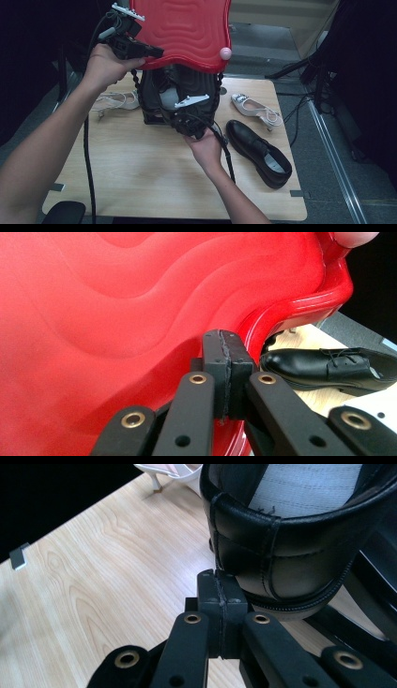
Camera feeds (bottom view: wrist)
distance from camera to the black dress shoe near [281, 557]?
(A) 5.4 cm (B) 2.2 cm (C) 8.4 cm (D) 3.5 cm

(C) 8.4 cm

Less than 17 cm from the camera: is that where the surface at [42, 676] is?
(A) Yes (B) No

(B) No

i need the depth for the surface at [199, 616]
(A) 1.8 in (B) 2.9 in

(B) 2.9 in

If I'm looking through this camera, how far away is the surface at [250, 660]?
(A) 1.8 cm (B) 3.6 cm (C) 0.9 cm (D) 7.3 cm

(D) 7.3 cm

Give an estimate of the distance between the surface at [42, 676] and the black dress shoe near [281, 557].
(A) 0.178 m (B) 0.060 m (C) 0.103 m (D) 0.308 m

(D) 0.308 m

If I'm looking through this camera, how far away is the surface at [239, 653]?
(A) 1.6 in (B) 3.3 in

(B) 3.3 in

